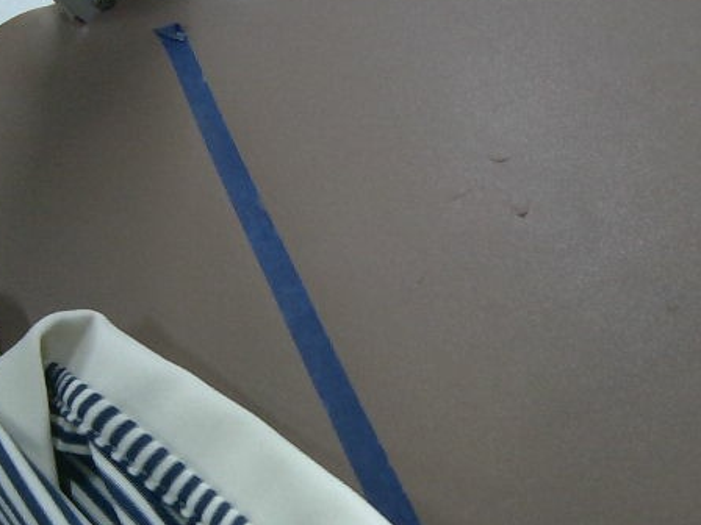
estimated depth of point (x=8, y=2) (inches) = 21.6
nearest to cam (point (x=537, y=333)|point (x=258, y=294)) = point (x=537, y=333)
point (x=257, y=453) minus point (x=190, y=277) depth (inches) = -2.0
